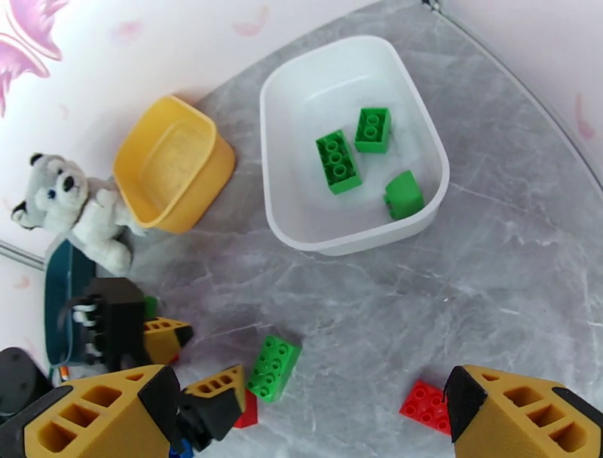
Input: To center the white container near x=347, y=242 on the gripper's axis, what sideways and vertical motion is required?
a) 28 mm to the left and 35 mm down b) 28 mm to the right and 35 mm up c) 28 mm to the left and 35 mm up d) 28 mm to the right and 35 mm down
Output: d) 28 mm to the right and 35 mm down
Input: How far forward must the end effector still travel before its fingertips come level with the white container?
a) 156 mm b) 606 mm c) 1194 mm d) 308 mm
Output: a) 156 mm
